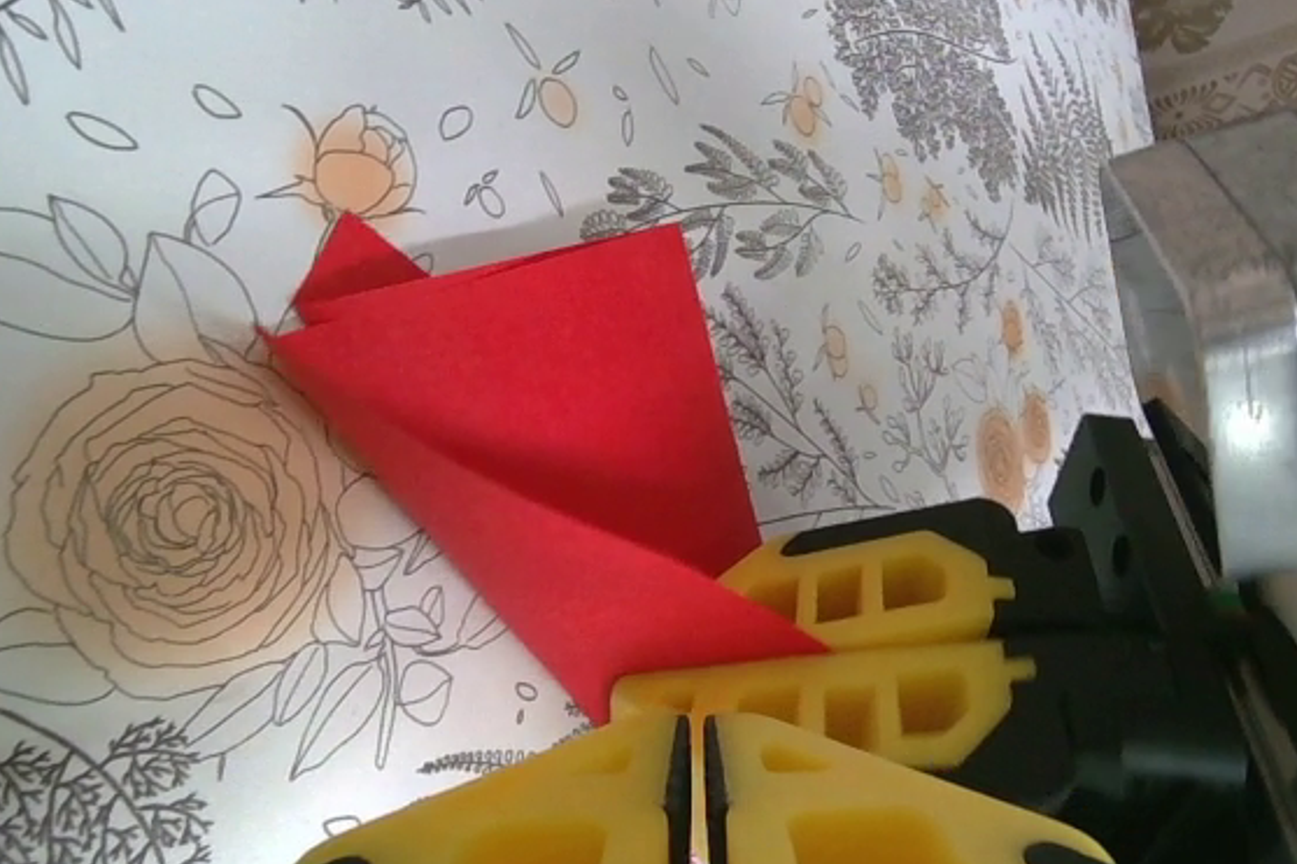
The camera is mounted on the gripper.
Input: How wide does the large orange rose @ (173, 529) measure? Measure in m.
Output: 0.038 meters
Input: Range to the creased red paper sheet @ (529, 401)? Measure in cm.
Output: 14.5 centimeters
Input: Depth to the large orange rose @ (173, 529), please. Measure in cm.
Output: 11.0 centimeters
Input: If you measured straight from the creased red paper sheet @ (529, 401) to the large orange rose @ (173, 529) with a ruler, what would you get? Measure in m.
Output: 0.054 meters
